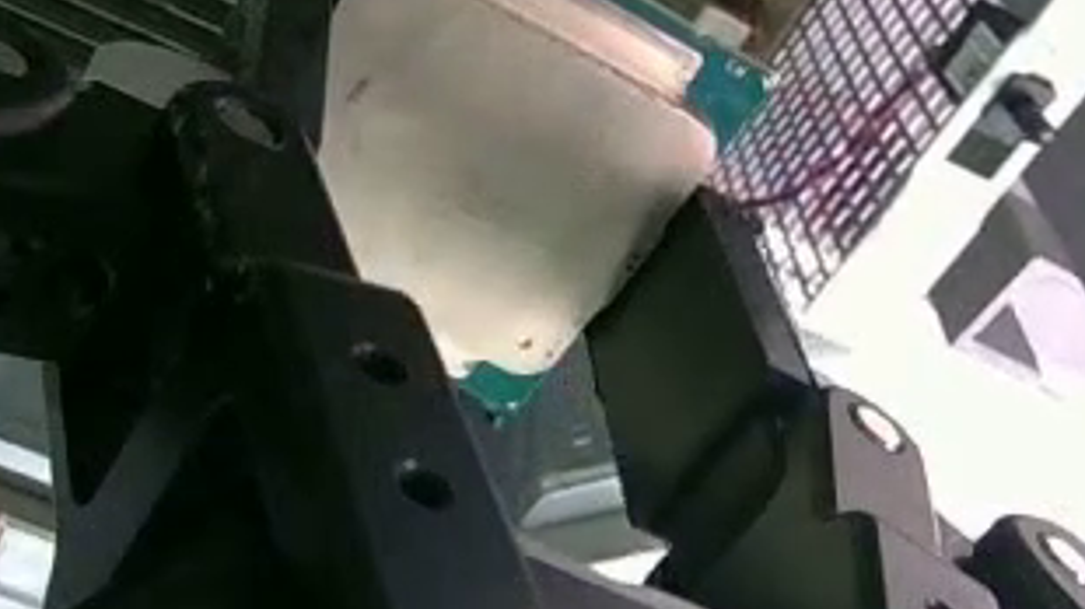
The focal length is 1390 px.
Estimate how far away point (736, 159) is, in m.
0.342
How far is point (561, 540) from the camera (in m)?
0.302
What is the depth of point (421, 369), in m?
0.090
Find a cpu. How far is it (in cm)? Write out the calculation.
Position in the image: (488, 166)
Endpoints: (336, 3), (641, 254)
Size in pixels = √((641 − 336)² + (254 − 3)²) = 395 px
Physical size ≈ 4.4 cm
Depth = focal length × physical size ÷ size in pixels = 1390 × 4.4 ÷ 395 = 15.5 cm
